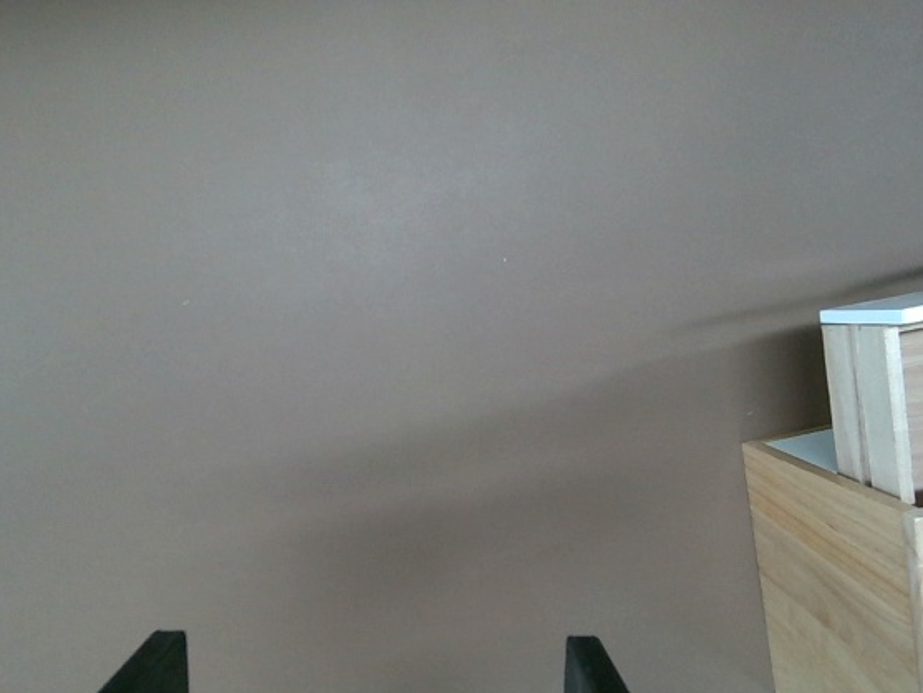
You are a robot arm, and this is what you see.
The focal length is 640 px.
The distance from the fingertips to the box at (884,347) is 388mm.
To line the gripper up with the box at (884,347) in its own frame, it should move 297mm right and 77mm up.
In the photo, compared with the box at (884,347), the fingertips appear lower.
